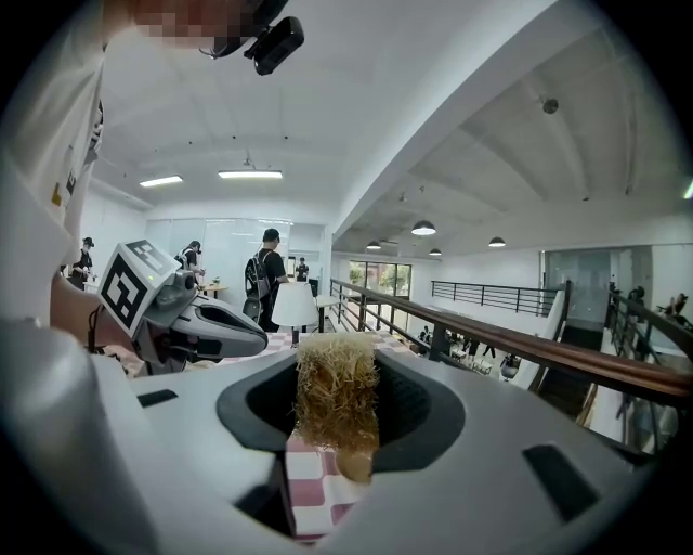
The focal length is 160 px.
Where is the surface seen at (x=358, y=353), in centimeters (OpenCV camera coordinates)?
(0.8, 4.3, 8.1)

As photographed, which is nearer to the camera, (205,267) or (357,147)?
(357,147)

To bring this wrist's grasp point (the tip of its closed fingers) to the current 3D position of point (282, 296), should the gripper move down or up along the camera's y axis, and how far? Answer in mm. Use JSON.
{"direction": "down", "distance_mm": 51}

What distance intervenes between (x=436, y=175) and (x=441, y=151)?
2.375 feet

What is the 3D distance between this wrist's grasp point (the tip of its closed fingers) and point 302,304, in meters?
0.62

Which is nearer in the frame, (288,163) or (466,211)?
(288,163)

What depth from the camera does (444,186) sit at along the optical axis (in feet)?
10.85

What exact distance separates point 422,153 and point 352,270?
17.335 feet

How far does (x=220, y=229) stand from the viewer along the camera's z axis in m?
3.30

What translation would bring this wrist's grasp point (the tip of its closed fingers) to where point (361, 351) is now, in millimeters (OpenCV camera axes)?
(16, -11, -25)

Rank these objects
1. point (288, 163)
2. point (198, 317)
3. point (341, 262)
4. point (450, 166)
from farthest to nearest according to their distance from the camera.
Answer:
point (341, 262), point (288, 163), point (450, 166), point (198, 317)

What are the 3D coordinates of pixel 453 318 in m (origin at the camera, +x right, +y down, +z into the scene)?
(0.529, 0.218, 0.688)

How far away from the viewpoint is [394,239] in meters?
5.96

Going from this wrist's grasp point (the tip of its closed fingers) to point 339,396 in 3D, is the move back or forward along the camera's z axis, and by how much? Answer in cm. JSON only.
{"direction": "back", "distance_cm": 3.1}

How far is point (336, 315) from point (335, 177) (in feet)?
10.52

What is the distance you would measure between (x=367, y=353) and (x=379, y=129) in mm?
2133

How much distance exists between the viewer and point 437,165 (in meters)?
2.65

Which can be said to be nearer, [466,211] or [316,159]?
[316,159]

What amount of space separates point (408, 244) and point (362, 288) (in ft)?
15.99

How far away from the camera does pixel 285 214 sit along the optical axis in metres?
3.52

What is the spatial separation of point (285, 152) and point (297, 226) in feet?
5.87

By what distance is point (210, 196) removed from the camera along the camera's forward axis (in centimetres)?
306.1

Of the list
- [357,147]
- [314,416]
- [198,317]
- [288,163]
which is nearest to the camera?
[314,416]

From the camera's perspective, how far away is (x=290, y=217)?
355.5 centimetres

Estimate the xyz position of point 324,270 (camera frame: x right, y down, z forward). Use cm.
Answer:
(-46.7, -6.3, 390.8)

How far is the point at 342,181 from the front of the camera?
3.15m

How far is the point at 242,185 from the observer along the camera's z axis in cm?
318.0
